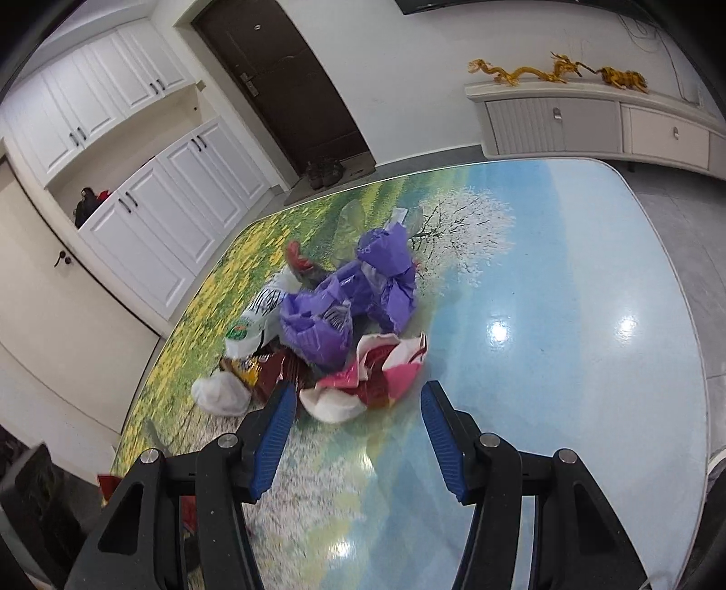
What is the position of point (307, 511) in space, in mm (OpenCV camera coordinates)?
(-29, 111, 130)

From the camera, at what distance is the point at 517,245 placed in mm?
175

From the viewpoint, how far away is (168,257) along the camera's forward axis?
4.695 ft

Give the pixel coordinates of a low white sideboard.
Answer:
(589,122)

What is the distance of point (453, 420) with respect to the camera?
8.6 centimetres

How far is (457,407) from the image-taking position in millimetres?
134

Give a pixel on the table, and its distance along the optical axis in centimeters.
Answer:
(567, 362), 11.5 centimeters

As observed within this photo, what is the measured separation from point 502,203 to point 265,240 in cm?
31.9

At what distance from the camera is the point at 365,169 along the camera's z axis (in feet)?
5.369

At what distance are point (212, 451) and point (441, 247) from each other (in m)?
0.202

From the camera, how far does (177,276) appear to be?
149.7 centimetres

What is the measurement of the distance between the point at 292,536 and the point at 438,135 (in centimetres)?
149.2

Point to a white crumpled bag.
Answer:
[220,393]

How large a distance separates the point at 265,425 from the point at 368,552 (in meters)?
0.091

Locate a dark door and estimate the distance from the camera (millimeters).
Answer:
[291,91], 1568 millimeters

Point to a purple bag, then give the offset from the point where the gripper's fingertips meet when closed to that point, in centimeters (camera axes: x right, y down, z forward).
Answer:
(344, 308), offset (-0.9, -4.1, 2.5)

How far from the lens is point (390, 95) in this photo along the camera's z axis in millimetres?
1013

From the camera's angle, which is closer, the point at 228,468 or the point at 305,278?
the point at 228,468

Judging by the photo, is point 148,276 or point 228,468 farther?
point 148,276

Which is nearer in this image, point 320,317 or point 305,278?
point 320,317

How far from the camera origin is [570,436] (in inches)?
3.72

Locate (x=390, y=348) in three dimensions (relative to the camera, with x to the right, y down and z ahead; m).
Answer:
(0.016, 0.016, 0.144)
